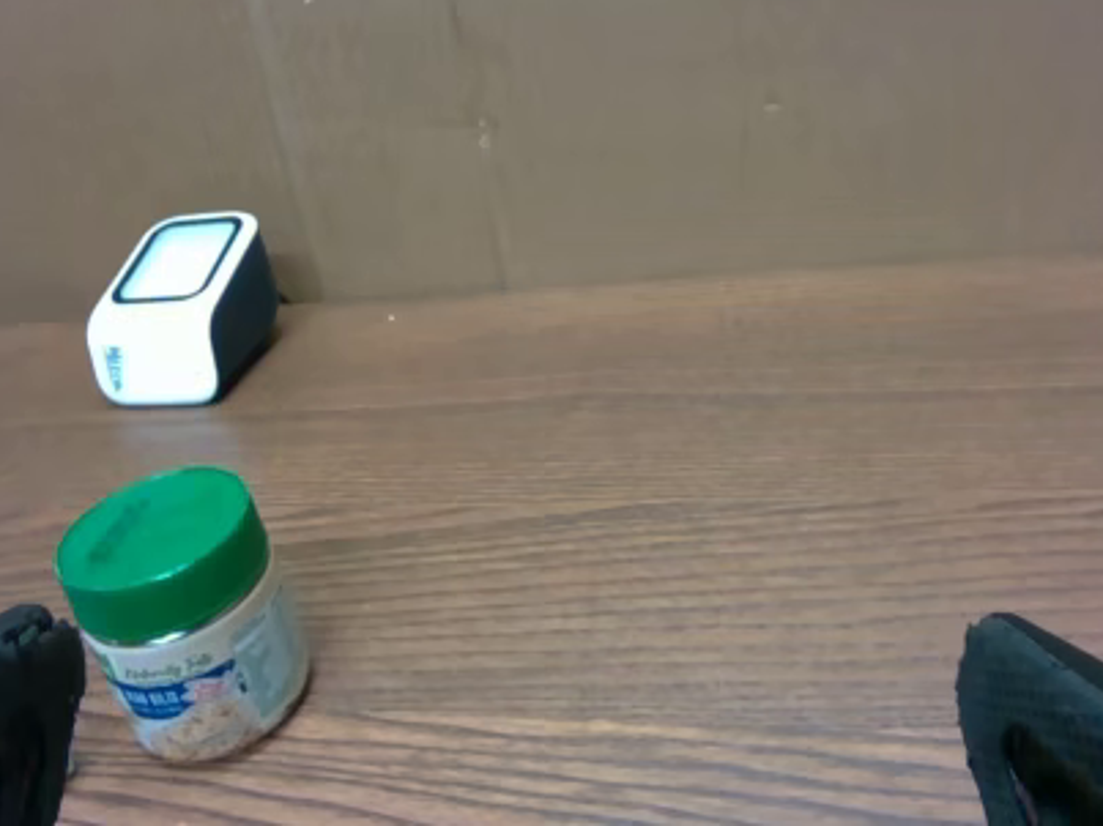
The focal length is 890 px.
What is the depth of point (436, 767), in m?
0.298
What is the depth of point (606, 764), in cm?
28.9
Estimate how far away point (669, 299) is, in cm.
59.9
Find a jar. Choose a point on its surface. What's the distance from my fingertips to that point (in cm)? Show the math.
Where the fingertips would meet: pixel (535, 655), depth ≈ 9.5 cm
Jar: pixel (171, 578), depth ≈ 27.9 cm
Forward = object depth - fingertip depth = 27.9 - 9.5 = 18.4 cm
Right of the fingertips ≈ -11.5 cm
Down from the fingertips ≈ 4.4 cm
Straight-line distance = √(forward² + right² + down²) = √(18.4² + (-11.5)² + 4.4²) = 22.1 cm
